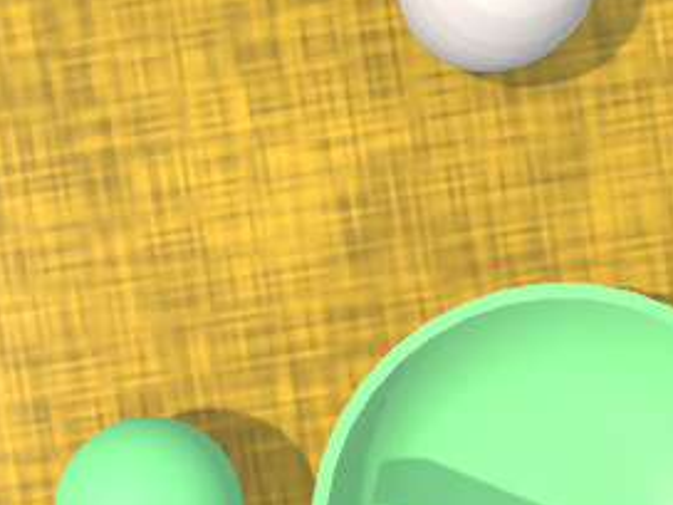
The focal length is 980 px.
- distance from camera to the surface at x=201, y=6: 227 millimeters
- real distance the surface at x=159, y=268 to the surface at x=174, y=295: 7 millimeters
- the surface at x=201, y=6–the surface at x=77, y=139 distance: 41 millimeters
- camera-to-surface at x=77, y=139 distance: 220 millimeters
